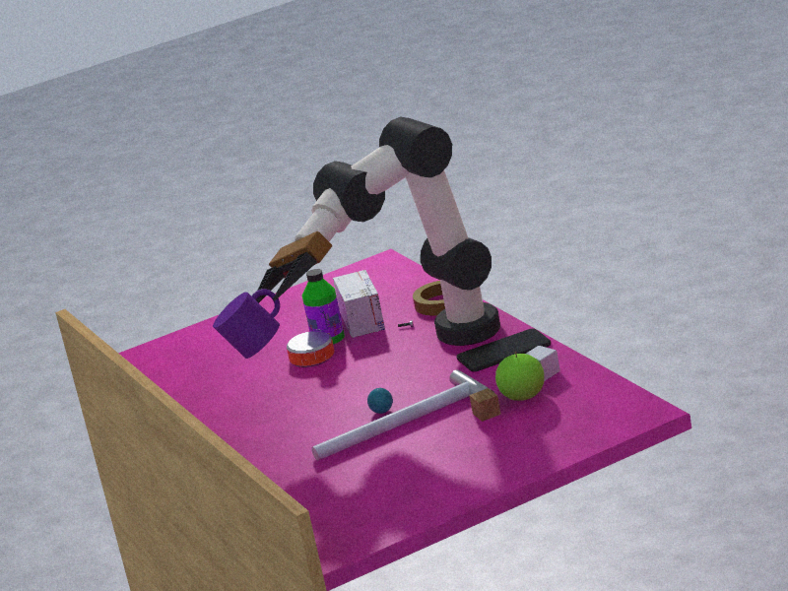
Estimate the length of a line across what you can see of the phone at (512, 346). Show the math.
Actual size ≈ 16.0 cm
Opposite edges: (463, 364), (544, 336)
Apparent size = √((544 - 463)² + (364 - 336)²) = 86 px
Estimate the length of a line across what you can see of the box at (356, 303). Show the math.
Actual size ≈ 7.8 cm
Opposite edges: (339, 308), (378, 298)
Apparent size = √((378 - 339)² + (308 - 298)²) = 40 px
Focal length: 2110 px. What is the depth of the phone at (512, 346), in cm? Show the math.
Distance from the camera = focal length × actual size / apparent size = 2110 × 16.0 / 86 = 392.6 cm
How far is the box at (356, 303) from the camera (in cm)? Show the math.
Distance from the camera = focal length × actual size / apparent size = 2110 × 7.8 / 40 = 411.4 cm
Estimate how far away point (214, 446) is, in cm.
338.3
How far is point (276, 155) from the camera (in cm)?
685.5
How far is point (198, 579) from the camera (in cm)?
375.7
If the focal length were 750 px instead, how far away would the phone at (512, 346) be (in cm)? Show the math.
Distance from the camera = focal length × actual size / apparent size = 750 × 16.0 / 86 = 139.5 cm
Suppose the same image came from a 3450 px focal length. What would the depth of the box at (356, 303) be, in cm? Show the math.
Distance from the camera = focal length × actual size / apparent size = 3450 × 7.8 / 40 = 672.8 cm
